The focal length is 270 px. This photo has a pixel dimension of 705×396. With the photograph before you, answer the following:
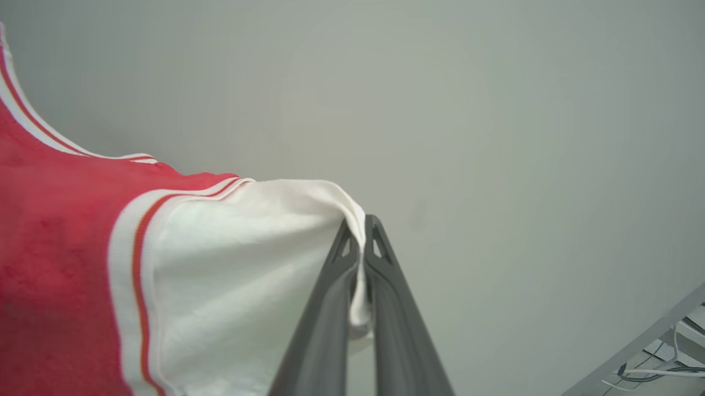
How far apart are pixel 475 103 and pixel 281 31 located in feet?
0.808

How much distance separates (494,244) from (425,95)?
227mm

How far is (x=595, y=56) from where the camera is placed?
0.997 ft

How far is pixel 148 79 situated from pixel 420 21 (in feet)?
1.119

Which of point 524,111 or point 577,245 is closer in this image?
point 524,111

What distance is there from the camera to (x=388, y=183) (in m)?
0.357

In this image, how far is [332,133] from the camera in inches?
13.43

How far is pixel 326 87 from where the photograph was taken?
0.328 meters

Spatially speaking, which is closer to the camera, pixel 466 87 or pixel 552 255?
pixel 466 87

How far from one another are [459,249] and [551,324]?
0.203 meters

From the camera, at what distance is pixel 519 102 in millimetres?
325

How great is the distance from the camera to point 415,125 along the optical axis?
339mm

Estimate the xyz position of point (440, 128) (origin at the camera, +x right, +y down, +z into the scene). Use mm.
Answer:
(112, -86, 338)

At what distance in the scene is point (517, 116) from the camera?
0.330m

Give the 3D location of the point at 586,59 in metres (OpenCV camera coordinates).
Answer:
(0.277, -0.162, 0.306)

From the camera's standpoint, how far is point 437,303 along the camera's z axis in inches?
16.57

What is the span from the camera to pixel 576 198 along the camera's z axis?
14.00 inches

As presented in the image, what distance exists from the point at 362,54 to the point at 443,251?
0.283 m

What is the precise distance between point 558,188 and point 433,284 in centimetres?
21.6

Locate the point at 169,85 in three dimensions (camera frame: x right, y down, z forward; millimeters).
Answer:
(-228, -141, 335)

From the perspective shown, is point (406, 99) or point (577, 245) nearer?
point (406, 99)
